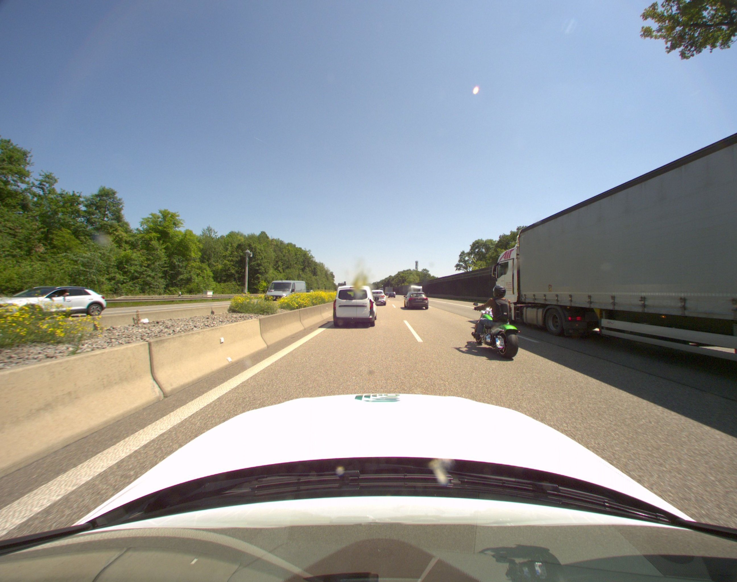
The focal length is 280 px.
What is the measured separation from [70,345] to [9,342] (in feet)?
1.95

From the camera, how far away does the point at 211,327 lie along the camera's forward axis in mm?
6582

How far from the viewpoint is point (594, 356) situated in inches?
248

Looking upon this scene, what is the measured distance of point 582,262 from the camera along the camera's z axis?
791 centimetres

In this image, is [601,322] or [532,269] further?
[532,269]

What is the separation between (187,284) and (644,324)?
176 feet

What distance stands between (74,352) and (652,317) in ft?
36.1

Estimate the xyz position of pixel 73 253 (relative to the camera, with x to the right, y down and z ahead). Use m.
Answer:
(-32.76, -3.86, 30.07)

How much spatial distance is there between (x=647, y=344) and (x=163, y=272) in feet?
180

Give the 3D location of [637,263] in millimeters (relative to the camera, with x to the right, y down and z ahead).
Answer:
(5891, -561, 6153)

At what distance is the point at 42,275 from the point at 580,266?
131ft

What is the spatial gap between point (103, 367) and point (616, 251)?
9960 millimetres

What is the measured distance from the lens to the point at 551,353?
6.66 metres

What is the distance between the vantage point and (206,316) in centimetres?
824

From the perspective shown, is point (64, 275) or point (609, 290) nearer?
point (609, 290)

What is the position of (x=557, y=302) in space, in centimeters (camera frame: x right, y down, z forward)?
(603, 44, 904)

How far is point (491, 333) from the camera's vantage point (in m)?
7.08

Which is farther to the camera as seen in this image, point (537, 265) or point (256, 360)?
point (537, 265)

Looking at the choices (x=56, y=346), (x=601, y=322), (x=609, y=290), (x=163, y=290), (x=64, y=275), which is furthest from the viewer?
(x=163, y=290)

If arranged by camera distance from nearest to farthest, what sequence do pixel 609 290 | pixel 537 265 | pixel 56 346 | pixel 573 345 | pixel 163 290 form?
pixel 56 346, pixel 609 290, pixel 573 345, pixel 537 265, pixel 163 290

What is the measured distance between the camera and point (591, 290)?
7.56 metres

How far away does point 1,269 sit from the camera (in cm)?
2296

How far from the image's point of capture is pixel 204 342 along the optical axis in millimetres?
5133
